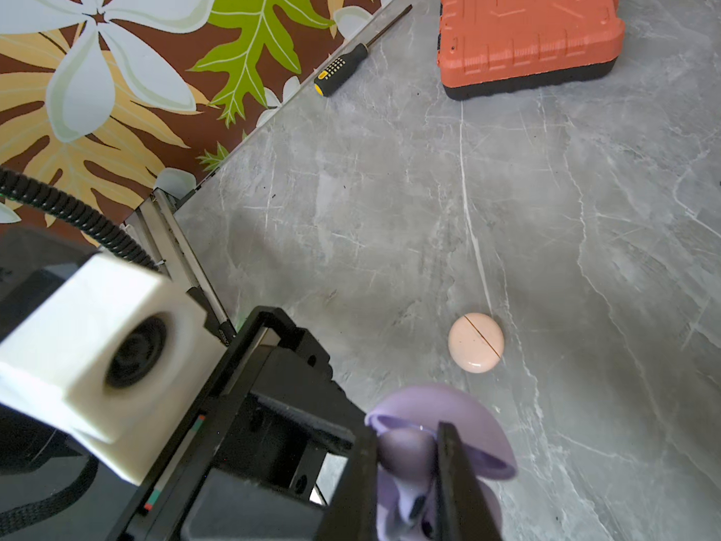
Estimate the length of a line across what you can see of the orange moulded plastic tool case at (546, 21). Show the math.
Real size ≈ 19.1 cm
Edge pixels: (440, 21), (621, 21)
Apparent size = 621 − 440 = 181 px
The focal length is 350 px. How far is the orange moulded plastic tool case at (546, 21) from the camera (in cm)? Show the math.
Depth = focal length × real size / apparent size = 350 × 19.1 / 181 = 36.9 cm
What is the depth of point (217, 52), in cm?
49.0
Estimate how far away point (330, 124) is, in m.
0.49
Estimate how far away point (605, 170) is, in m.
0.35
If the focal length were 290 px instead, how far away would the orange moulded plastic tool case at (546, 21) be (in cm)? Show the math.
Depth = focal length × real size / apparent size = 290 × 19.1 / 181 = 30.6 cm
